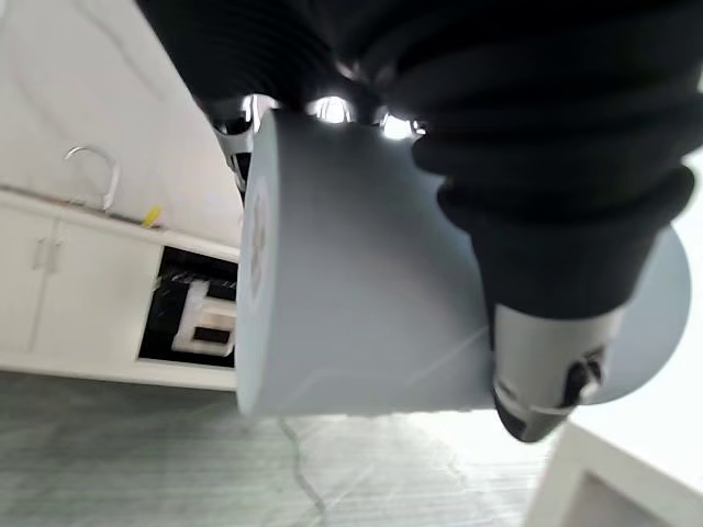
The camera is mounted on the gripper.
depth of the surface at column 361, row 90 Depth: 85 millimetres.
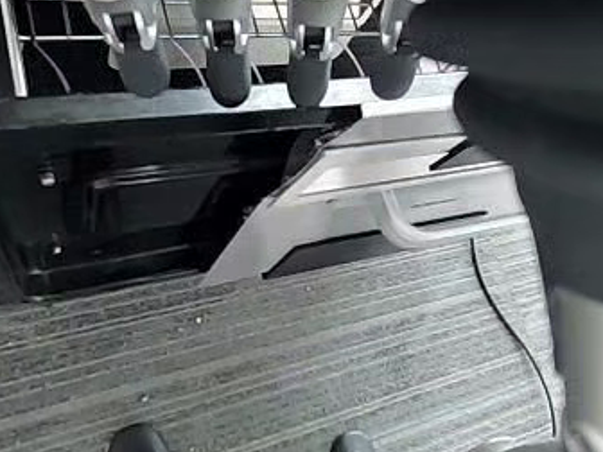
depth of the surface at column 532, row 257 Depth: 1016 millimetres.
